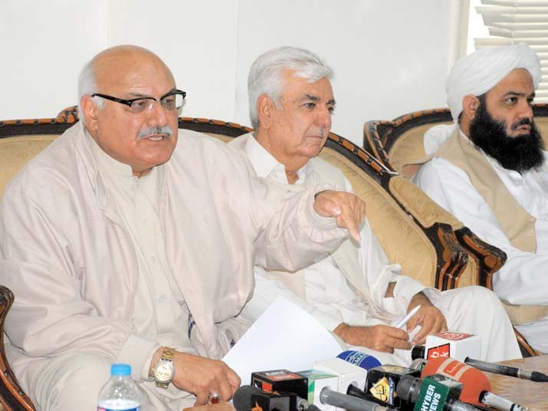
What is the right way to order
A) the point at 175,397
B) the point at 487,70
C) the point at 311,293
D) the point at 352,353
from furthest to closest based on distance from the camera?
the point at 487,70 > the point at 311,293 > the point at 175,397 > the point at 352,353

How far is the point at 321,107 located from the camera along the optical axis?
143 inches

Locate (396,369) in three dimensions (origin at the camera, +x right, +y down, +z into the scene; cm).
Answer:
(29, 39, 201)

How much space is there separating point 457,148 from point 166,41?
1595mm

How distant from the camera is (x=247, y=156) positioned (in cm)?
364

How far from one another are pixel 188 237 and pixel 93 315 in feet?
1.50

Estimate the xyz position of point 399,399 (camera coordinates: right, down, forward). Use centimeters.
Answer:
(28, 44, 192)

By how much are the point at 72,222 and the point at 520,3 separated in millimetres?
3956

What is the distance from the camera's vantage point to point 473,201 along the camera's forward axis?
4209 millimetres

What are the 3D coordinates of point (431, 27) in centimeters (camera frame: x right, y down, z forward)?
(96, -109, 518)

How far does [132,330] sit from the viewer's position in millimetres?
2710

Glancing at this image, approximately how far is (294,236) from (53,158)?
0.87 metres

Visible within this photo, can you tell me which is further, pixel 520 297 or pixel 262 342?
pixel 520 297

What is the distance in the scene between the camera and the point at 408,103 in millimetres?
5209

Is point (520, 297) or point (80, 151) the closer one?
point (80, 151)

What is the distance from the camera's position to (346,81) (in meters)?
4.97

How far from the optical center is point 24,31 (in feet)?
13.0

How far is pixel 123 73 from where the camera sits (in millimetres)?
2841

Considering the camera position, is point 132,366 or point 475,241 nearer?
point 132,366

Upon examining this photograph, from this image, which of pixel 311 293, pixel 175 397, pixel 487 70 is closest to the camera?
pixel 175 397

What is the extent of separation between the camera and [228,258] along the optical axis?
3.07 m

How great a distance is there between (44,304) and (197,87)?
2033 mm

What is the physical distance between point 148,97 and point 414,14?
2.69 m
